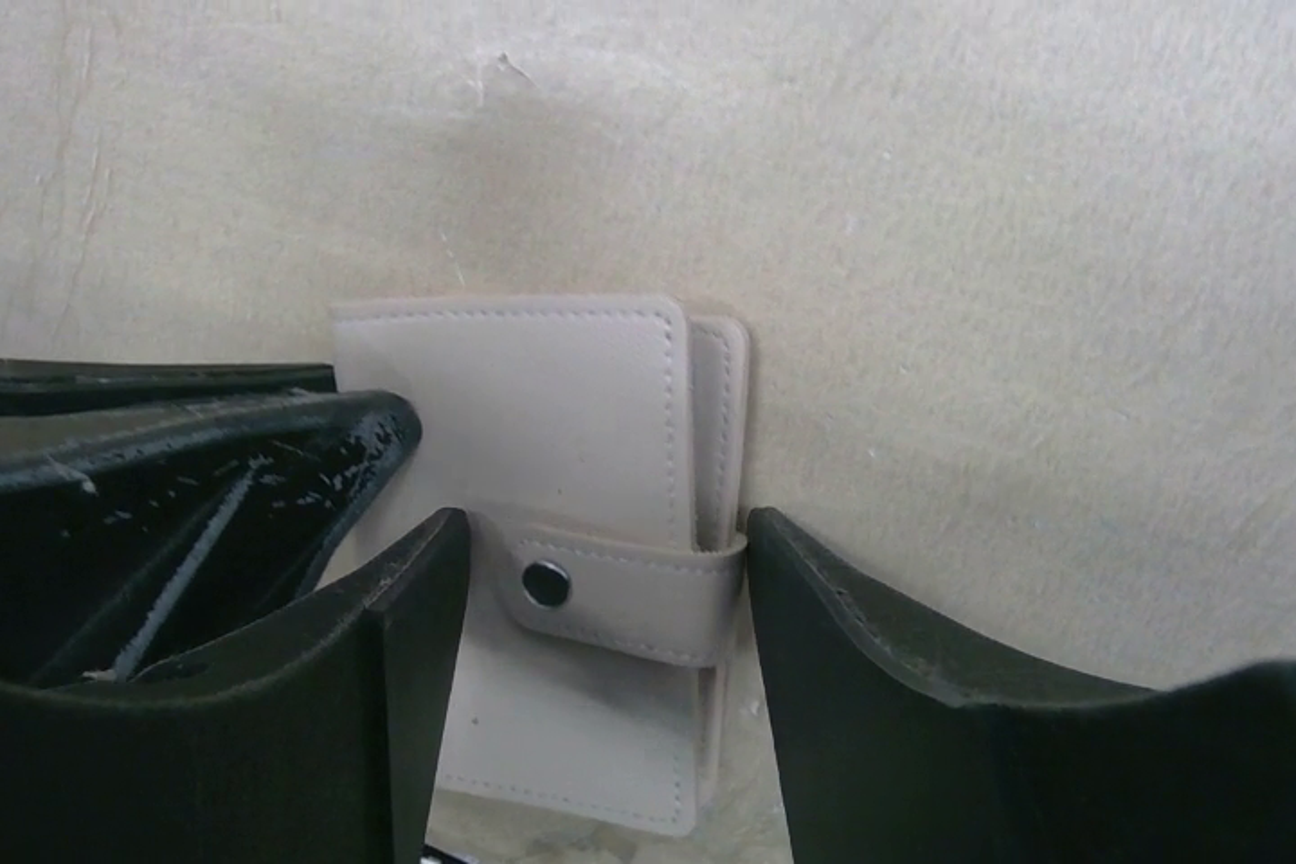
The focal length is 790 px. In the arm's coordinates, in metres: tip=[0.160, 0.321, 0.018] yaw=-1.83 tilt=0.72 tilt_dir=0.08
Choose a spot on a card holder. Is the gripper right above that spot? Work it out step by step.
Card holder: at (576, 395)
Going straight down, the gripper lands at: (607, 524)
Gap right in the picture ~ -0.004 m
Gap up in the picture ~ 0.026 m
Picture right, in the arm's axes = (cos(yaw), sin(yaw)) = (cos(-1.83), sin(-1.83)) = (-0.256, -0.967)
Picture up, in the arm's axes = (-sin(yaw), cos(yaw)) = (0.967, -0.256)
Move = gap right * picture right + gap up * picture up = -0.004 * (-0.256, -0.967) + 0.026 * (0.967, -0.256) = (0.026, -0.003) m
New position = tip + move = (0.160, 0.321) + (0.026, -0.003) = (0.186, 0.318) m
Distance to move = sqrt(0.026**2 + (-0.003)**2) = 0.026 m
Lined up (within 0.02 m)? 0.026 >= 0.02, so no
